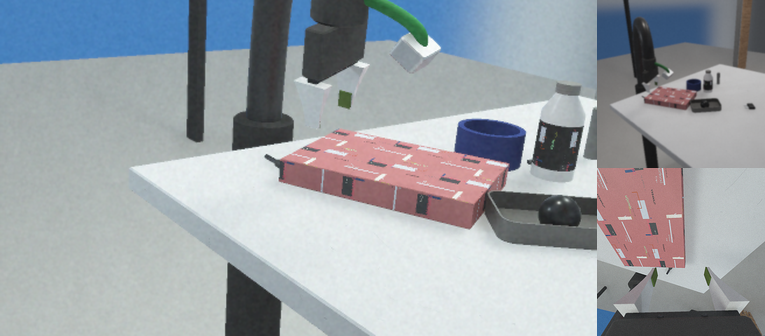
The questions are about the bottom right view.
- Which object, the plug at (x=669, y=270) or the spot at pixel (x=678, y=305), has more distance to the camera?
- the spot at pixel (x=678, y=305)
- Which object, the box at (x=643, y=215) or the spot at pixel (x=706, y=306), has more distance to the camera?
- the spot at pixel (x=706, y=306)
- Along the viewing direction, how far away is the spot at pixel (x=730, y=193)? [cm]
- around 13.1 centimeters
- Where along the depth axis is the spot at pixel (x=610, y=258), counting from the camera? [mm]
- around 249 millimeters
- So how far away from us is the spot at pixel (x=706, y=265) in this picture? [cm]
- around 22.6 centimeters
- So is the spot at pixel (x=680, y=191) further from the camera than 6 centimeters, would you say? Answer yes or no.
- yes
